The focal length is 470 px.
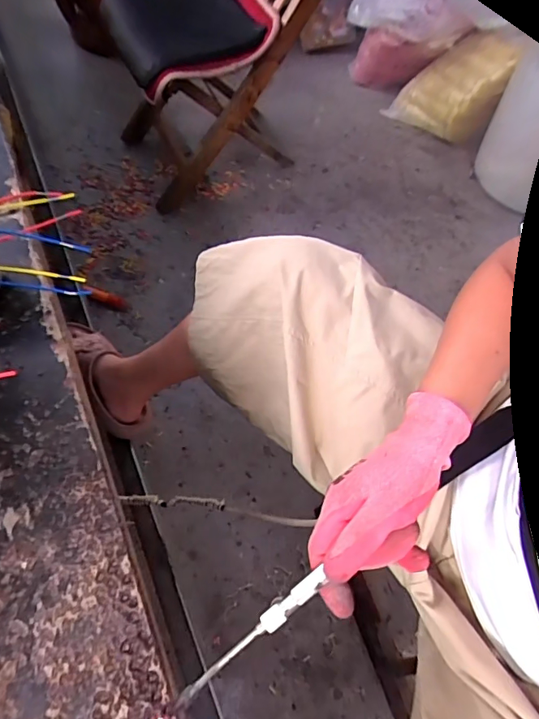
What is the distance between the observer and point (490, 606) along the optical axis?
15.79 inches

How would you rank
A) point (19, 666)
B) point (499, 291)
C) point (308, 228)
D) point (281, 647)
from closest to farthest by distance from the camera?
point (19, 666), point (499, 291), point (281, 647), point (308, 228)

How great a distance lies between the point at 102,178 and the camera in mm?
1277

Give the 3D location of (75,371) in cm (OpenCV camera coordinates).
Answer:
(-18.3, 1.1, 44.5)

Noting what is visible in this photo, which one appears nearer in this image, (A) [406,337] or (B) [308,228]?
(A) [406,337]

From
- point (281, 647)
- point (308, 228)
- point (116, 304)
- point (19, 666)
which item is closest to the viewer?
point (19, 666)

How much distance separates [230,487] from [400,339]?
21.07 inches

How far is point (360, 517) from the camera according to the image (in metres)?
0.307

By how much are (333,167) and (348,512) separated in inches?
49.00

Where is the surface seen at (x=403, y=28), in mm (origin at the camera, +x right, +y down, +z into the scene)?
(370, -911, 1300)

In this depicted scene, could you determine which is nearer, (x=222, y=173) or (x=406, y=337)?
(x=406, y=337)

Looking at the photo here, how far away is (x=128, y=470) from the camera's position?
2.602 feet

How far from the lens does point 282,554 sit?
2.887 feet

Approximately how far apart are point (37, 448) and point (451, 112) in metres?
1.413

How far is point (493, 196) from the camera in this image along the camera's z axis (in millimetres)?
1342

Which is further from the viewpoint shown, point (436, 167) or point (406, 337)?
point (436, 167)

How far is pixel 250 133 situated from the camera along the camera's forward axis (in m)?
1.188

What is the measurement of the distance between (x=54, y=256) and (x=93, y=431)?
0.782 m

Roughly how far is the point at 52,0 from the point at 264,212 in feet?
3.409

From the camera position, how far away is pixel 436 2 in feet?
4.196

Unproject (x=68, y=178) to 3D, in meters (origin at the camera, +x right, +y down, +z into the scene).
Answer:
(-0.535, -0.483, 1.257)

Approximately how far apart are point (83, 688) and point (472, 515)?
33.4 cm

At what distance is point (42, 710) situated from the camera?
319mm
